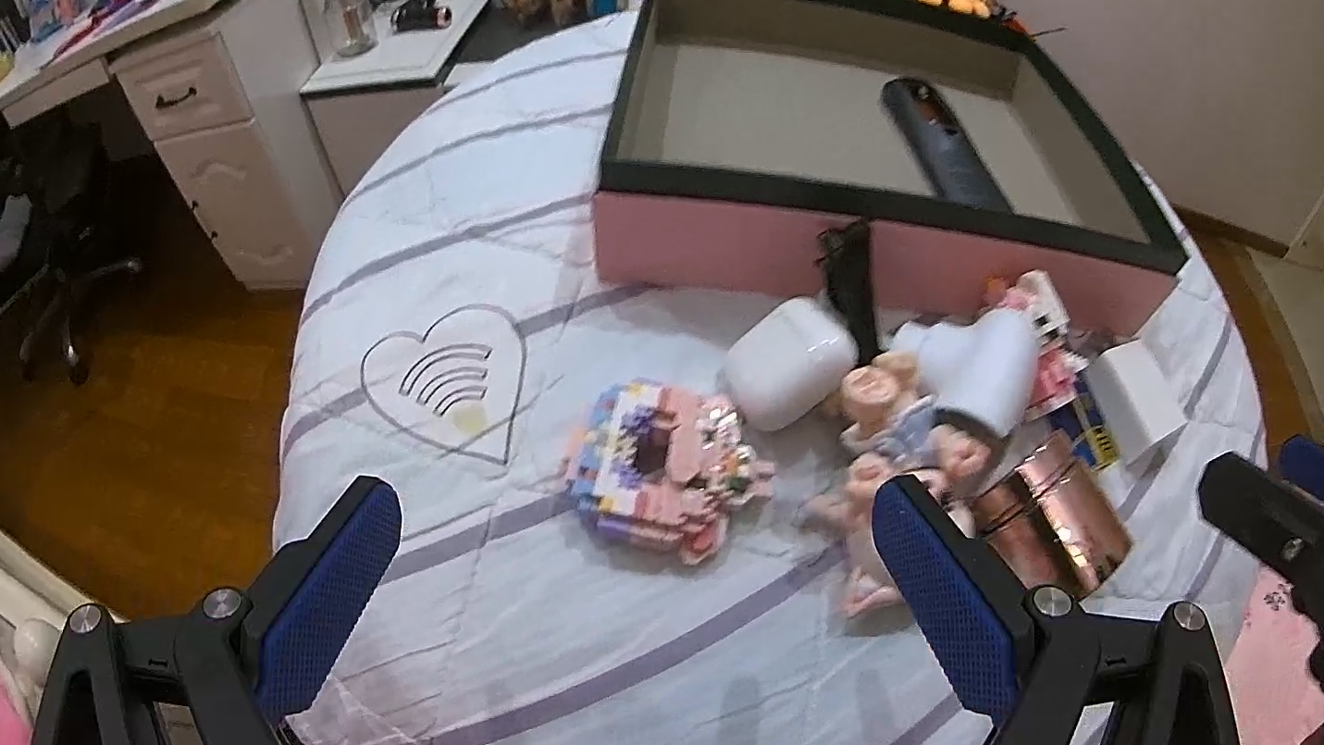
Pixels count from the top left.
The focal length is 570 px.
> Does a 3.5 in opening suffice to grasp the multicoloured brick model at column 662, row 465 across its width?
Yep
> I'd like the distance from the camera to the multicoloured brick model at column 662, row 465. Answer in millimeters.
164
